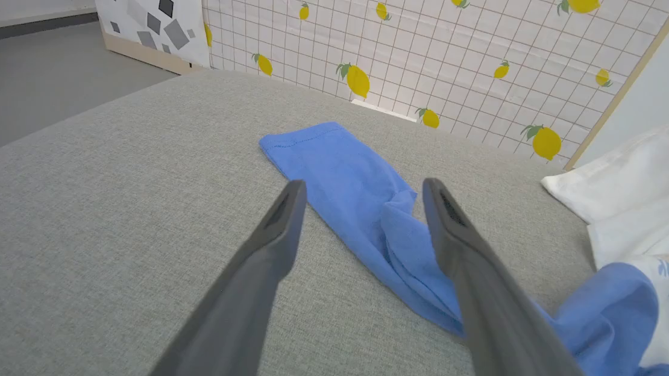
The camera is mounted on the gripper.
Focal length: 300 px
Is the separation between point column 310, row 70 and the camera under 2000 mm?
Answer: yes
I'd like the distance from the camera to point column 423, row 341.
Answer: 181 mm
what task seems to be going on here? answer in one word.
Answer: folding
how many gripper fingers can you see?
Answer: two fingers
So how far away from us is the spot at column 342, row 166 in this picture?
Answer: 291 mm
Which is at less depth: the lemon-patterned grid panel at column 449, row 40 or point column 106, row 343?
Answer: point column 106, row 343
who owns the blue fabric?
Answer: can't tell from the photo
